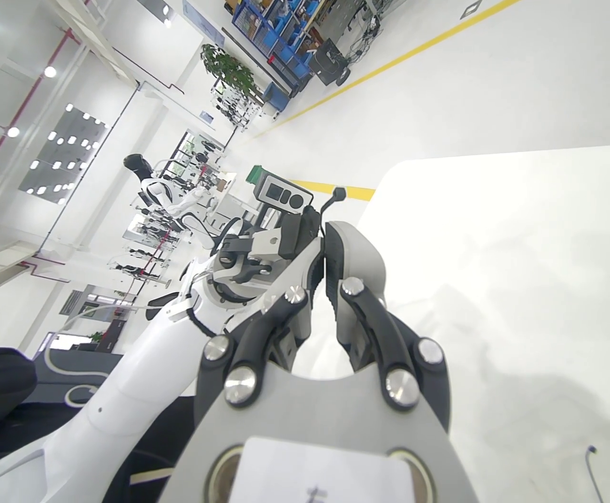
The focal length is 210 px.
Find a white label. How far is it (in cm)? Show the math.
Position in the image: (276, 470)
Opposite edges: (238, 470), (409, 470)
Span in the image = 409 - 238 = 171 px
True span ≈ 3.6 cm
Depth = focal length × true span / span in the image = 210 × 3.6 / 171 = 4.4 cm
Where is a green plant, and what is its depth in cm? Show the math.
Position in the image: (219, 63)
Opposite edges: (221, 79), (235, 58)
Span in the image = √((235 - 221)² + (79 - 58)²) = 25 px
True span ≈ 52.1 cm
Depth = focal length × true span / span in the image = 210 × 52.1 / 25 = 437.6 cm
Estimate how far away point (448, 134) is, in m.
1.305
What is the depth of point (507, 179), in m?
0.319
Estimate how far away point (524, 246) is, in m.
0.268
